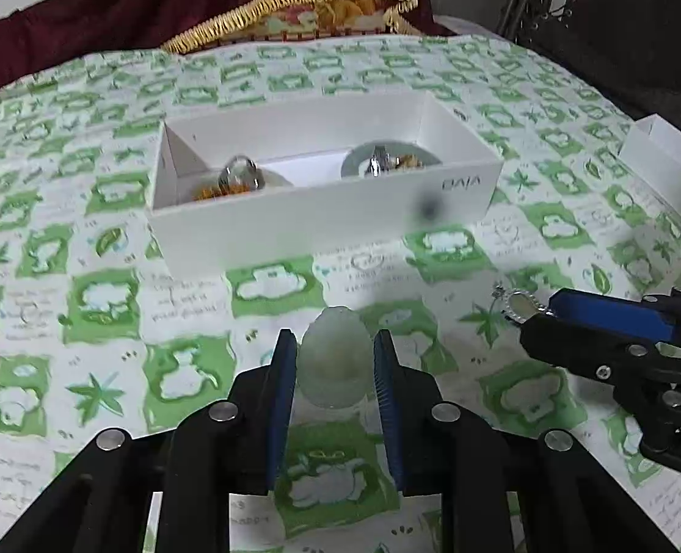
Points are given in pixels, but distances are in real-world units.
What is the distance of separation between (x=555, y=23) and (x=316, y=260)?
80.0 centimetres

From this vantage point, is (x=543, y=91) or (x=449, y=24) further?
(x=449, y=24)

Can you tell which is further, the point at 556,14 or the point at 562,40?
the point at 556,14

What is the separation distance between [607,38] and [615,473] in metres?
0.805

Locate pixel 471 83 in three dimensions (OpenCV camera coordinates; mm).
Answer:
(149, -215, 366)

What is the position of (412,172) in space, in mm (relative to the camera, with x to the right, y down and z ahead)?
(35, -50, 175)

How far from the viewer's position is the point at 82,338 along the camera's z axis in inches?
5.92

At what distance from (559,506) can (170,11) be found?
0.544m

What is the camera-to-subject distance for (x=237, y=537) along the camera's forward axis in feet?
0.352

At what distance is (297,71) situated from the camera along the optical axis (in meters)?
0.354

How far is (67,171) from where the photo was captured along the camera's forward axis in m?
0.229

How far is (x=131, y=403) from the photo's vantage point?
0.447 feet

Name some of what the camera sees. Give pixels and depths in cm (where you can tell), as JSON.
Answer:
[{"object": "gold-fringed cushion", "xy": [309, 8], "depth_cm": 42.0}, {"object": "black chair", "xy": [652, 2]}, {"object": "pale green jade stone", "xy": [334, 356], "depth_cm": 12.5}, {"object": "white open box", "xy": [328, 221], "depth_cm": 18.2}, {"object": "green-and-white patterned cloth", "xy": [29, 295], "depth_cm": 15.9}]

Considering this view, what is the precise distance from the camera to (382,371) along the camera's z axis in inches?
4.14

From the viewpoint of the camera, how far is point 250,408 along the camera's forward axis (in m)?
0.084

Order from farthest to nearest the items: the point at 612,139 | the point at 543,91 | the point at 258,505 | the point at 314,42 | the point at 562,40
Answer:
the point at 562,40 → the point at 314,42 → the point at 543,91 → the point at 612,139 → the point at 258,505

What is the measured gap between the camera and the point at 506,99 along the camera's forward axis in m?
0.346

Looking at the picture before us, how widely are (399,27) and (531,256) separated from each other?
445mm
